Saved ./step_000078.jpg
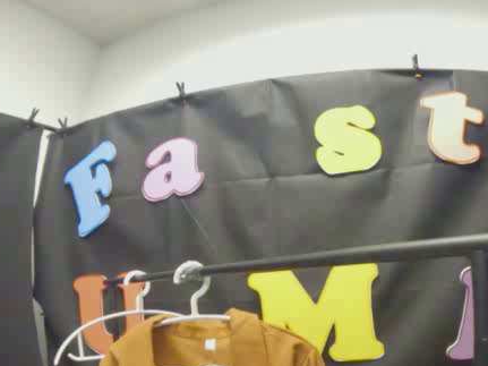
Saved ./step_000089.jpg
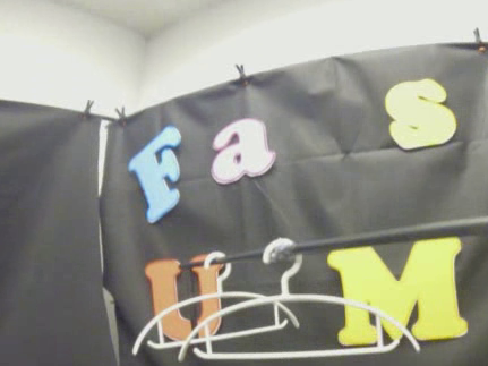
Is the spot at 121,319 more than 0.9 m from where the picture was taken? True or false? True.
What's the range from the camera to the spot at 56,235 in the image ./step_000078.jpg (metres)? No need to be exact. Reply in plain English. The depth of the spot at 56,235 in the image ./step_000078.jpg is 1.3 m.
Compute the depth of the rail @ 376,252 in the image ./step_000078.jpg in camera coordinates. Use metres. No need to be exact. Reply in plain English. Looking through the camera, the rail @ 376,252 in the image ./step_000078.jpg is about 0.3 m away.
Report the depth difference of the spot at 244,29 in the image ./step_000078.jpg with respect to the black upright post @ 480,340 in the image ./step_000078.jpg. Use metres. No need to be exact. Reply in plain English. The distance from the camera to the spot at 244,29 in the image ./step_000078.jpg exceeds that to the black upright post @ 480,340 in the image ./step_000078.jpg by 1.6 m.
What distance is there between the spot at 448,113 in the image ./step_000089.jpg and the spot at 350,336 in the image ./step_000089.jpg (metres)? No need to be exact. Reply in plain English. The vector from the spot at 448,113 in the image ./step_000089.jpg to the spot at 350,336 in the image ./step_000089.jpg has a length of 0.8 m.
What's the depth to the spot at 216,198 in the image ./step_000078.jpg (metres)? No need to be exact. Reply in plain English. As far as I can tell, the spot at 216,198 in the image ./step_000078.jpg is 1.1 m from the camera.
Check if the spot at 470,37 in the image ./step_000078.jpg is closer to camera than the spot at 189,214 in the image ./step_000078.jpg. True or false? False.
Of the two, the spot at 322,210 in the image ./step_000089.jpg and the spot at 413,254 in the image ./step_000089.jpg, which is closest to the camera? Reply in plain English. Weighing the spot at 322,210 in the image ./step_000089.jpg against the spot at 413,254 in the image ./step_000089.jpg for camera distance, the nearer is the spot at 413,254 in the image ./step_000089.jpg.
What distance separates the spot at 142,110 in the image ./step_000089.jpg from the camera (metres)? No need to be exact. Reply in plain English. From the lens, the spot at 142,110 in the image ./step_000089.jpg is about 1.4 m away.
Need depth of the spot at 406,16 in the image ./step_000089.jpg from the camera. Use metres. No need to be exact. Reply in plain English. The spot at 406,16 in the image ./step_000089.jpg lies at roughly 1.4 m from the camera.
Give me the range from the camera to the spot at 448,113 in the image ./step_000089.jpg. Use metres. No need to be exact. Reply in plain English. From the lens, the spot at 448,113 in the image ./step_000089.jpg is about 0.9 m away.
